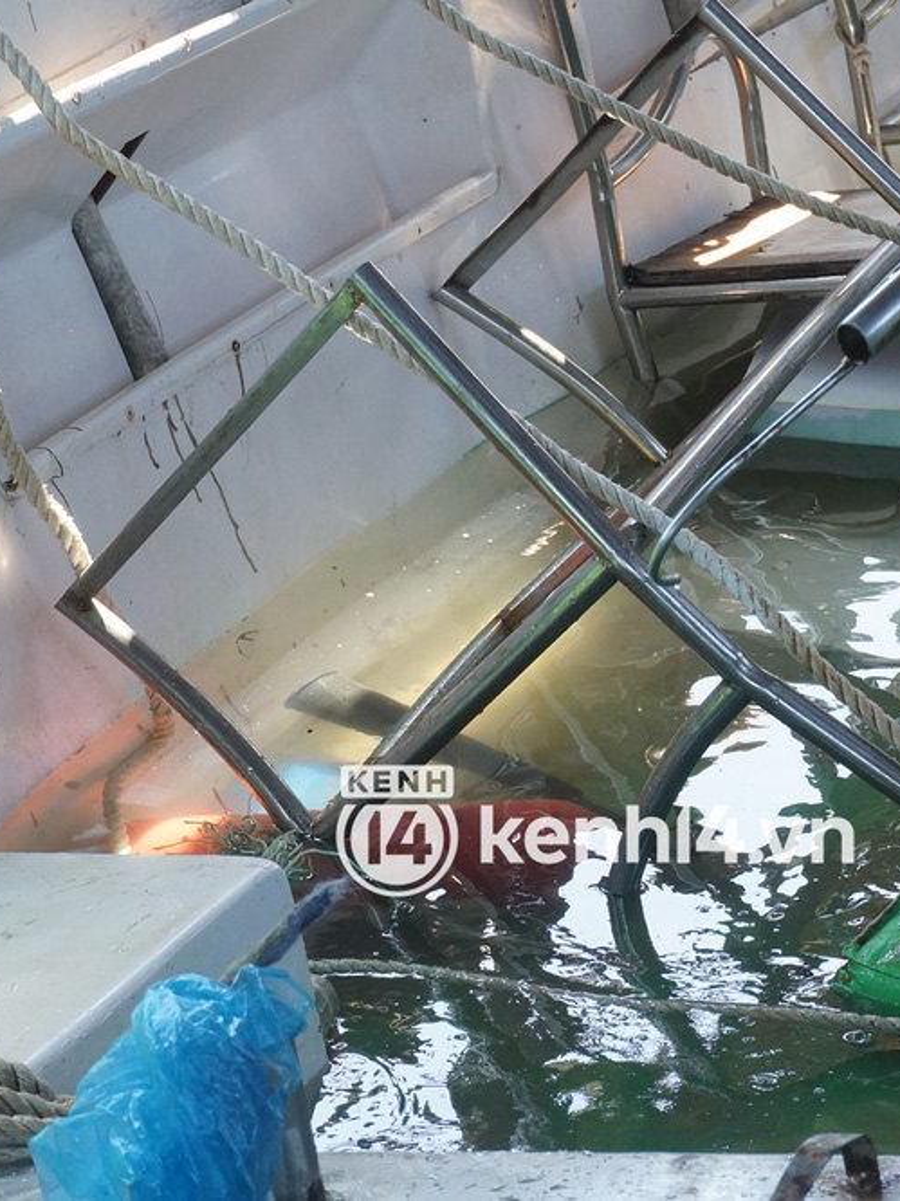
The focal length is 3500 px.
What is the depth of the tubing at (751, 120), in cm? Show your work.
Edge pixels: (741, 59), (761, 172)
Real size: about 15.5 cm
Size in pixels = sqrt((761 - 741)^2 + (172 - 59)^2) = 115 px
Depth = focal length * real size / size in pixels = 3500 * 15.5 / 115 = 471.7 cm
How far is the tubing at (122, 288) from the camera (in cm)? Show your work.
Edge pixels: (82, 202), (154, 371)
Real size: about 22.0 cm
Size in pixels = sqrt((154 - 82)^2 + (371 - 202)^2) = 184 px
Depth = focal length * real size / size in pixels = 3500 * 22.0 / 184 = 418.5 cm
